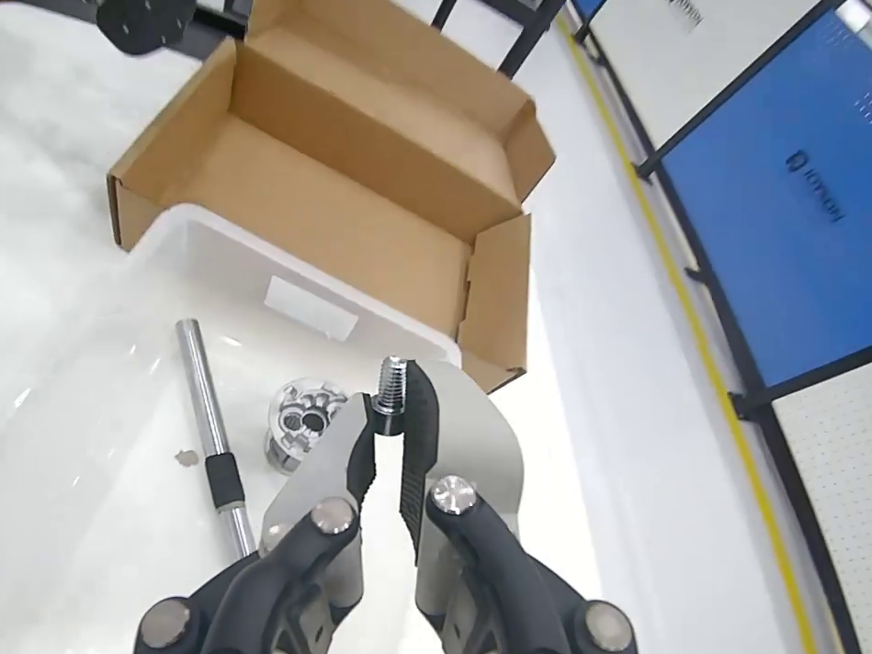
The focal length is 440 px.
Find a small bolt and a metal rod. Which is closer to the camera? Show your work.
Small bolt: at (389, 390), depth ≈ 11.8 cm
Metal rod: at (202, 404), depth ≈ 28.7 cm
Comparison: 11.8 < 28.7
Closer to the camera: small bolt
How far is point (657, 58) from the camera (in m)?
2.522
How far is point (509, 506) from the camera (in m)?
0.087
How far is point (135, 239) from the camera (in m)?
0.323
